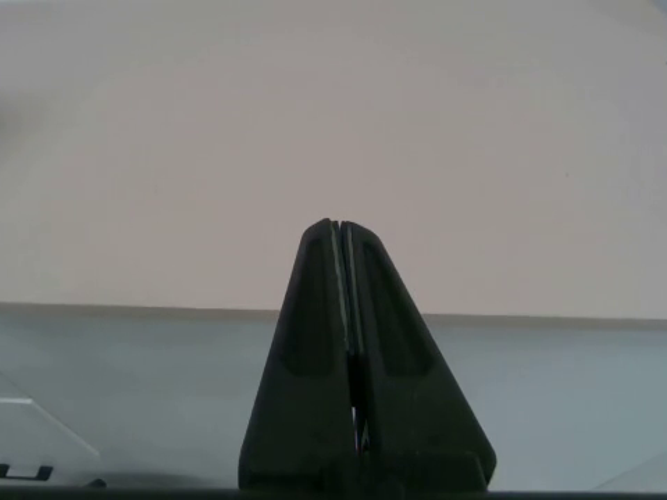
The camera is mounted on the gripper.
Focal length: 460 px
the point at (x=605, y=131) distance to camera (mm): 435
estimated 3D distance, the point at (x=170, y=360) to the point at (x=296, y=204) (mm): 189
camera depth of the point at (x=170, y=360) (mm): 408
